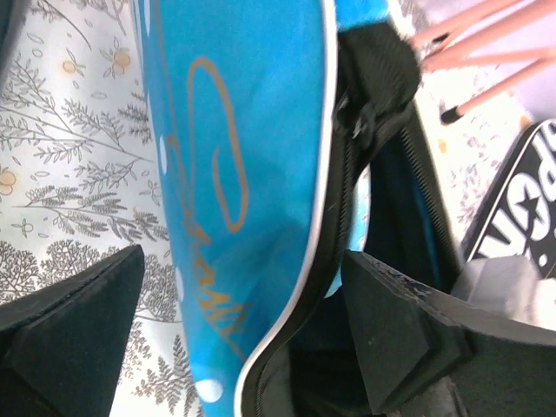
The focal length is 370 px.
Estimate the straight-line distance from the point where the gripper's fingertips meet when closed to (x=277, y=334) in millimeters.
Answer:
31

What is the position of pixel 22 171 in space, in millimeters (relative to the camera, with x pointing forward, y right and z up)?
(248, -181, 26)

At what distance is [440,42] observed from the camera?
49.5 cm

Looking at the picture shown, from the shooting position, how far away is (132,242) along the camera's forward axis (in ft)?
0.939

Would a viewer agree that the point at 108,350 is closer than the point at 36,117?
Yes

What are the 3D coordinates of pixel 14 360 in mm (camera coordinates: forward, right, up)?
(64, -49, -28)

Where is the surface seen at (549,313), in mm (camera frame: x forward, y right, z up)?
(134, 92, -36)

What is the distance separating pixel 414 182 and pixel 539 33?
1.895 ft

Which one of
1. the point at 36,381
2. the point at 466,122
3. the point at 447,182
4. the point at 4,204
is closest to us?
the point at 36,381

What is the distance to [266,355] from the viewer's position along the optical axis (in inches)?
5.77

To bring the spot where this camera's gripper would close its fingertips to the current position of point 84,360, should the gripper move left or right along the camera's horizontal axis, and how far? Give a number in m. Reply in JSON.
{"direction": "left", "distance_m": 0.036}

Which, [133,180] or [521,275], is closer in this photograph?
[521,275]

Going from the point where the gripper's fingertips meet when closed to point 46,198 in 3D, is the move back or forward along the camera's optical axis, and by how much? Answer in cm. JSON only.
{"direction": "forward", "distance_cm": 10.7}

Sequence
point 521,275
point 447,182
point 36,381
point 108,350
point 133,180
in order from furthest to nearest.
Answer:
1. point 447,182
2. point 133,180
3. point 521,275
4. point 108,350
5. point 36,381

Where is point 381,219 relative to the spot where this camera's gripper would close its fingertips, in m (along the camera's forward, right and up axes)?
(0.013, 0.058, 0.016)

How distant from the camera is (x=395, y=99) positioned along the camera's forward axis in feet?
0.395

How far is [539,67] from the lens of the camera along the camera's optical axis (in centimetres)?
43.5

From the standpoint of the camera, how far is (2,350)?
6.0cm

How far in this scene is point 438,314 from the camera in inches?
3.42

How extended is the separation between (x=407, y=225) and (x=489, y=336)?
0.093m

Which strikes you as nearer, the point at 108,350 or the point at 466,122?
the point at 108,350

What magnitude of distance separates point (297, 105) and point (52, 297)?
0.089 metres

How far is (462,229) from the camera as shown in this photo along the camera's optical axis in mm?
540

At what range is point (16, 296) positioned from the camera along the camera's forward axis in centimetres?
23.8

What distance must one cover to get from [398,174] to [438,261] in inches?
1.56

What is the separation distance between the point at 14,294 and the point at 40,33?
19.2 centimetres

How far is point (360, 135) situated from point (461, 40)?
438 mm
